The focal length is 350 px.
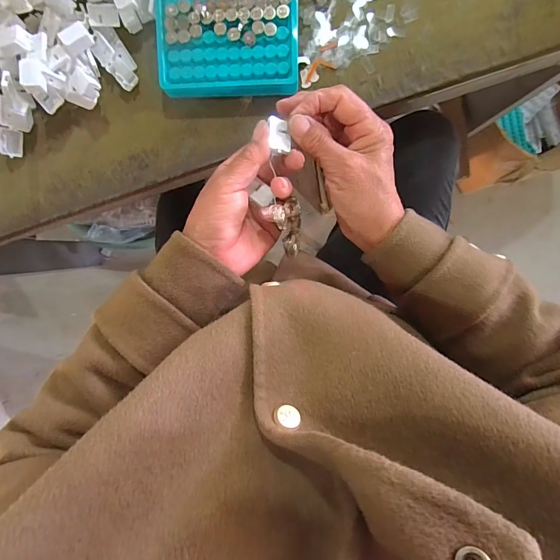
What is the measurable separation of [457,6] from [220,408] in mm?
412

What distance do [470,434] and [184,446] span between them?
14.2 centimetres

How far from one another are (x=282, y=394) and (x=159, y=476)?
76mm

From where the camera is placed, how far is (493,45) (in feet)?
1.093

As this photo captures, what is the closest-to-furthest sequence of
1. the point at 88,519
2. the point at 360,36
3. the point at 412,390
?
the point at 88,519 → the point at 412,390 → the point at 360,36

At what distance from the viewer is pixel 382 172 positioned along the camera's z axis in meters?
0.268

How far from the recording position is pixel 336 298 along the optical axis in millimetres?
240

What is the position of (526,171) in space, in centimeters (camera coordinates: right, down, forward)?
(52.9, -23.2, 74.3)

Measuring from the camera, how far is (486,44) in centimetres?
33.3

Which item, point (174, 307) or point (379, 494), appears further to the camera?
point (174, 307)

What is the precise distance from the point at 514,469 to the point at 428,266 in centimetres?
15.2

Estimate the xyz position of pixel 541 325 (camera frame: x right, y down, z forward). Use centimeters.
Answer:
(20.0, 3.5, 26.5)

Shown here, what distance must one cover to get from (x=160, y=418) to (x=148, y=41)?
0.357 m

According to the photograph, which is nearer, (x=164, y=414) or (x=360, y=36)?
(x=164, y=414)

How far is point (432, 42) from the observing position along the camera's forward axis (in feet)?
1.101

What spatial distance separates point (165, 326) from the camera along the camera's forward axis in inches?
10.44

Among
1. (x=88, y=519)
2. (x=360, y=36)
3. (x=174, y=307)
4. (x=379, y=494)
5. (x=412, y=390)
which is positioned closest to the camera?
(x=379, y=494)

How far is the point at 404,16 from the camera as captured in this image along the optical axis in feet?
1.096

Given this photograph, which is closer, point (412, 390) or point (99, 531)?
point (99, 531)

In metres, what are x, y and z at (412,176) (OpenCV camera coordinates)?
(0.159, -0.125, 0.418)

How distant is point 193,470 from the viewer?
7.04 inches

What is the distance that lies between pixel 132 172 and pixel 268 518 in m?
0.328

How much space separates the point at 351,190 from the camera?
0.868ft
